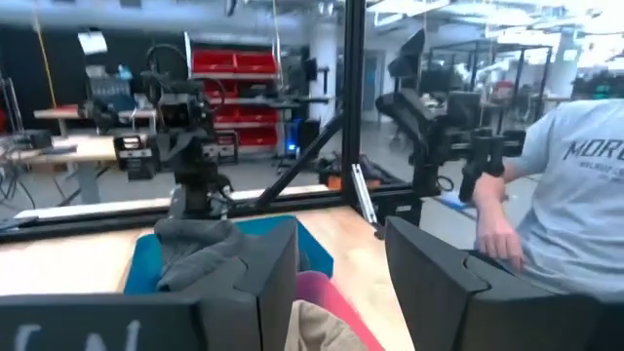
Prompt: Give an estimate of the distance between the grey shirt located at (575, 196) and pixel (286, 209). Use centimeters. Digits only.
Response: 61.8

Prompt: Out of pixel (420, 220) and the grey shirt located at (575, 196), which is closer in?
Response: grey shirt located at (575, 196)

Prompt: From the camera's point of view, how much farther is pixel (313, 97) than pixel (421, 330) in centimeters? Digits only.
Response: 478.6

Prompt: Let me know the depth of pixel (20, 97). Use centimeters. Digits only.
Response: 397.7

